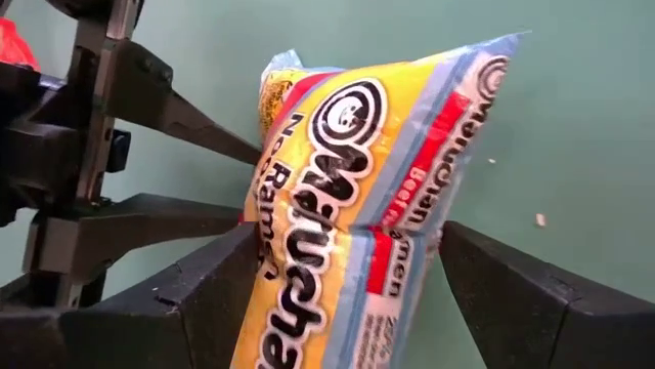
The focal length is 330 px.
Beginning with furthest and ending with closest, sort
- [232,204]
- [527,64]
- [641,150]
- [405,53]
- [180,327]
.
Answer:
1. [232,204]
2. [405,53]
3. [527,64]
4. [641,150]
5. [180,327]

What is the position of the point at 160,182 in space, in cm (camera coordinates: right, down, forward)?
(-11.5, -0.2, 23.2)

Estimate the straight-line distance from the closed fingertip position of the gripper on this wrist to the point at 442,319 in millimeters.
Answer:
47

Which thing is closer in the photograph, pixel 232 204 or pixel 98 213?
pixel 98 213

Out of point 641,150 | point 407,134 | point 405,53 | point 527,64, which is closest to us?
point 407,134

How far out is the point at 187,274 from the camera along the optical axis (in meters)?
0.072

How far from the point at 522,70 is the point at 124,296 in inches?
5.59

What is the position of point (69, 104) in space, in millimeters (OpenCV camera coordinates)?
(-99, -31, 128)

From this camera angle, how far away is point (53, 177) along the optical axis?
0.124 m

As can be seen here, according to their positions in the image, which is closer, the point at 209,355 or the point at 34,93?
the point at 209,355

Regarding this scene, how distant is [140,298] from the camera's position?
0.202 feet

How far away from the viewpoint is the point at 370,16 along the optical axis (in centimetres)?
16.4

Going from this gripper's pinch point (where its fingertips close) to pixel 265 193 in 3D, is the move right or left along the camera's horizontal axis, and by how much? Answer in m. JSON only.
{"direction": "left", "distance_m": 0.029}

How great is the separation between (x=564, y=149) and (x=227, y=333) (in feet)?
0.393

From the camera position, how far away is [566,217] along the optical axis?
0.109 m

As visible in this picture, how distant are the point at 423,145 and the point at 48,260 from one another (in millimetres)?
146

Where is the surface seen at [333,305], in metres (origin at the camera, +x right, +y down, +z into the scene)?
(0.002, 0.032, 0.089)

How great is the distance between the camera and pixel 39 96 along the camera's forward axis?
12.2 cm

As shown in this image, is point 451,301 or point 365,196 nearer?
point 365,196

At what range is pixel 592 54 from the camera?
0.113m

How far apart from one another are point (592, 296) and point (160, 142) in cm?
25.1

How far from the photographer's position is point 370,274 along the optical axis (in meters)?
0.087

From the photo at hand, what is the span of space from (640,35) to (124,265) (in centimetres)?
29.7

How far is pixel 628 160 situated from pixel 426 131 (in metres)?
0.076

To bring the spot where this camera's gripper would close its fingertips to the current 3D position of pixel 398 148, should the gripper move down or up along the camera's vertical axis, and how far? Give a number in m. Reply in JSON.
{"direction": "up", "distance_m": 0.028}

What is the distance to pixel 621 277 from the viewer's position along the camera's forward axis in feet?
0.327

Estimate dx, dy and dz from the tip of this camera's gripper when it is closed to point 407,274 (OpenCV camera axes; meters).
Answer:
(0.011, 0.005, -0.019)
